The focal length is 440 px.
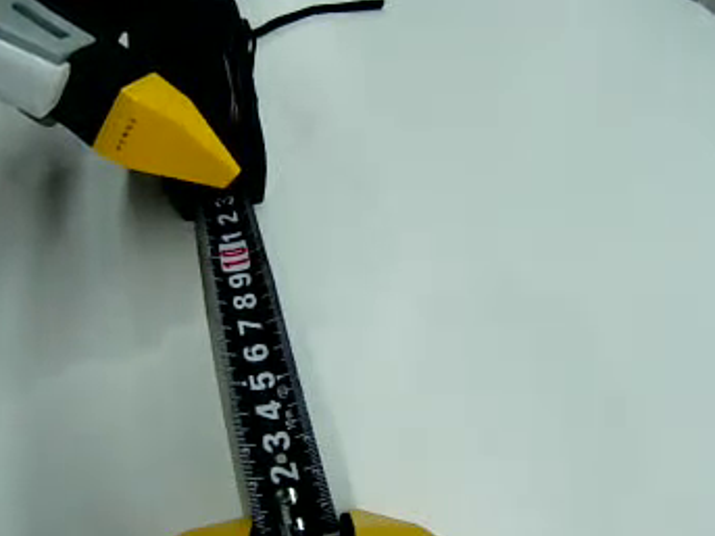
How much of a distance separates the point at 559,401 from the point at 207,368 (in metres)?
0.126

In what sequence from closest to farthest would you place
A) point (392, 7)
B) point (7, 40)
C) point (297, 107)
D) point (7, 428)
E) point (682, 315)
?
point (7, 40)
point (7, 428)
point (682, 315)
point (297, 107)
point (392, 7)

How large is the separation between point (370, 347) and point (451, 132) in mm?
125

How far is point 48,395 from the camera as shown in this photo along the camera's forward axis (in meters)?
0.131

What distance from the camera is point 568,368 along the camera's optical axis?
0.149 metres

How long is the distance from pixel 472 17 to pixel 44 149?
1.044 feet

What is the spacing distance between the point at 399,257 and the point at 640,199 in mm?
148

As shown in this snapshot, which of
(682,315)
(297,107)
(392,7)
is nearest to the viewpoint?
(682,315)

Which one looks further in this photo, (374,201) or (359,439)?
(374,201)

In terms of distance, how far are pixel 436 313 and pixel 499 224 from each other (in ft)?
0.179

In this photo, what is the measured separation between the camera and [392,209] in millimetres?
184

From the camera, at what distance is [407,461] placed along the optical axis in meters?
0.129

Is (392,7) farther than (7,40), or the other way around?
(392,7)

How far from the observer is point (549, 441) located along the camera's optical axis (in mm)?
134

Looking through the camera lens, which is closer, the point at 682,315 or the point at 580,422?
the point at 580,422

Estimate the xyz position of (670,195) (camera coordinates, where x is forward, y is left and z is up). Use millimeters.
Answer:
(209, -184, 47)

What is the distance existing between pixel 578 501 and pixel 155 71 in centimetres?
20.3

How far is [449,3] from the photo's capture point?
31.8 cm

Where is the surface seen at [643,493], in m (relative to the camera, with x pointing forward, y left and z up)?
(0.122, -0.109, -0.078)

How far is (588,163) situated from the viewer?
0.213 m

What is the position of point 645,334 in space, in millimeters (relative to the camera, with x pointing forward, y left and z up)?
(158, -124, -25)

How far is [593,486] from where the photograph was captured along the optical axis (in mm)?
124

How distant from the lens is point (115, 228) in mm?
174
